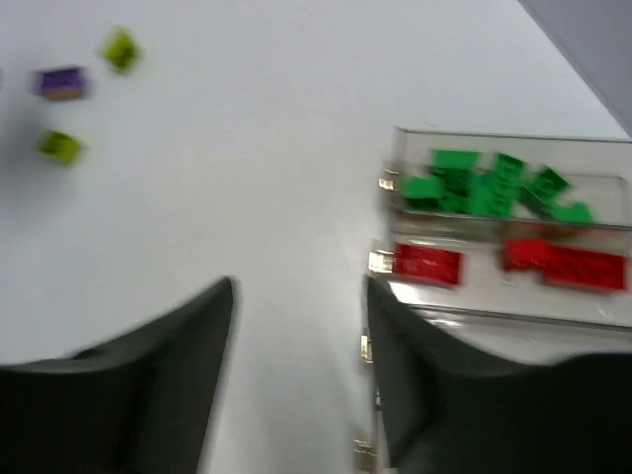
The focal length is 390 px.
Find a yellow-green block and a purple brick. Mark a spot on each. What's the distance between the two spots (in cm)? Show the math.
Yellow-green block: pixel (57, 145), depth ≈ 45.0 cm
Purple brick: pixel (60, 84), depth ≈ 47.4 cm
Difference across the image ≈ 8.3 cm
Depth difference = 47.4 - 45.0 = 2.4 cm
Total distance = sqrt(difference across the image^2 + depth difference^2) = sqrt(8.3^2 + 2.4^2) = 8.6 cm
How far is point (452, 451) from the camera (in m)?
0.06
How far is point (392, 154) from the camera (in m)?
0.41
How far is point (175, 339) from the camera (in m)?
0.09
